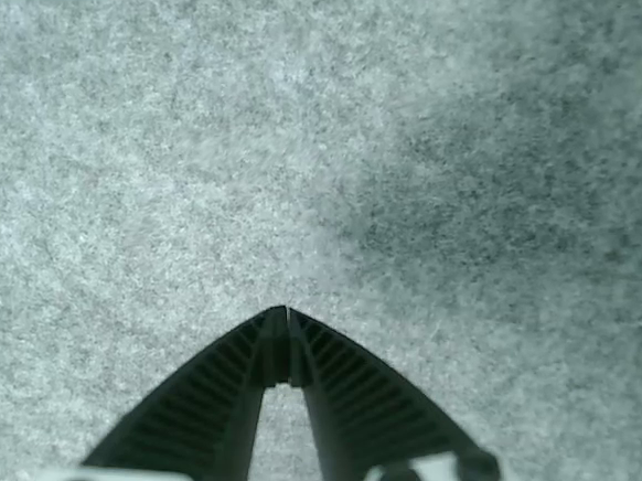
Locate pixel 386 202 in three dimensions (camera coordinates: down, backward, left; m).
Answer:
(-0.012, -0.152, -0.020)

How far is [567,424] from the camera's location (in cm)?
16.1

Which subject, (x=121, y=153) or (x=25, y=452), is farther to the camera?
(x=25, y=452)

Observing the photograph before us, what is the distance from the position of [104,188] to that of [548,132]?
0.136 meters

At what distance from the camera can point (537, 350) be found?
0.516ft

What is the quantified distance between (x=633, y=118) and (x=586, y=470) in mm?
111

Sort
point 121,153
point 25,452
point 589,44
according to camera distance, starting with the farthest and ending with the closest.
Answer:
point 25,452, point 121,153, point 589,44

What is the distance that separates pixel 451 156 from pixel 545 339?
6.4 centimetres

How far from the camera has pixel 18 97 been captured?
0.156 m

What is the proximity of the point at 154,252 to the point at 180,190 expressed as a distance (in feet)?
0.075

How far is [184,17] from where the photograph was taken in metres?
0.146

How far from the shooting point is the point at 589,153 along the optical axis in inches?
5.62

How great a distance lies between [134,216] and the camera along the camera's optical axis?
161 millimetres

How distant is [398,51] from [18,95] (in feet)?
0.389

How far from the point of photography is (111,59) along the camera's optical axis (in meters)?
0.150

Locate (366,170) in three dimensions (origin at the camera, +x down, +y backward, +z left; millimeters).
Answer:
(-21, -150, -14)

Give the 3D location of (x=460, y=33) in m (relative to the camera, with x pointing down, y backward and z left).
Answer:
(-0.058, -0.139, -0.039)

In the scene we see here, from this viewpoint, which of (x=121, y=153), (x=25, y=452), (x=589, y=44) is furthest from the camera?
(x=25, y=452)

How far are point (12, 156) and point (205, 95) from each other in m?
0.068

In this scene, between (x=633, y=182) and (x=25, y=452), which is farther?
(x=25, y=452)

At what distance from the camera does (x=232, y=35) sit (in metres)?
0.145

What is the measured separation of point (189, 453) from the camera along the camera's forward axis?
83 millimetres

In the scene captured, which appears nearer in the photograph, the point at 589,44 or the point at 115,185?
the point at 589,44
